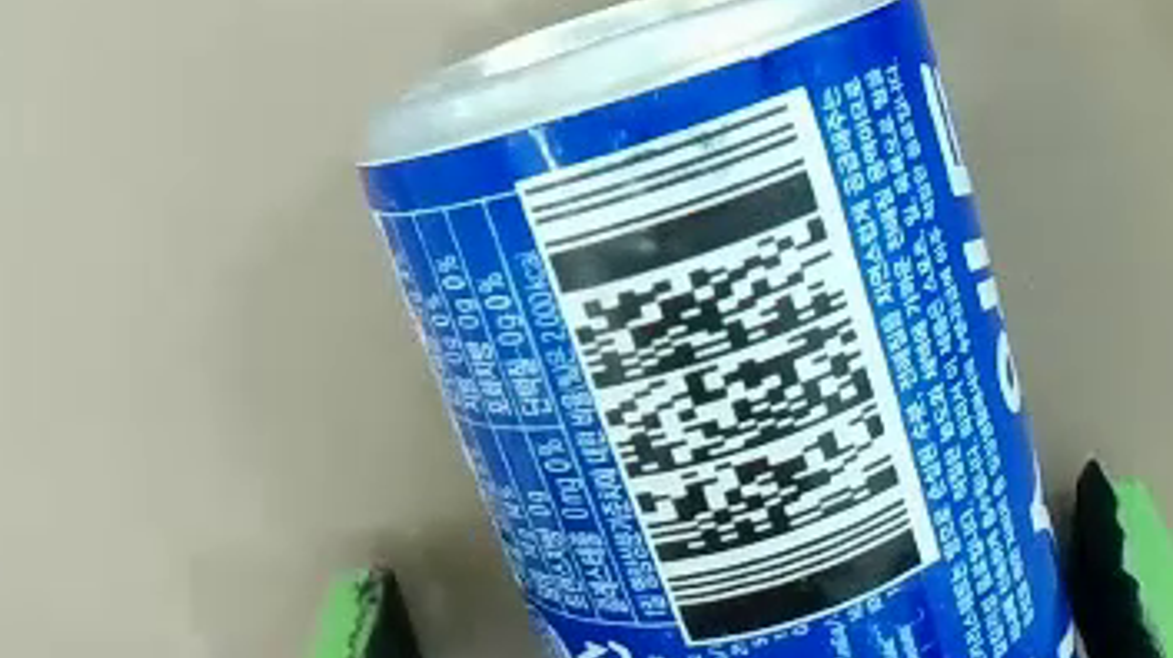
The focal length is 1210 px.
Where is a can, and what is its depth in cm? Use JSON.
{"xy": [682, 234], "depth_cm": 8.6}
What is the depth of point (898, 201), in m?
0.091
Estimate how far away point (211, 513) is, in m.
0.148
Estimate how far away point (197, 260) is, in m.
0.140
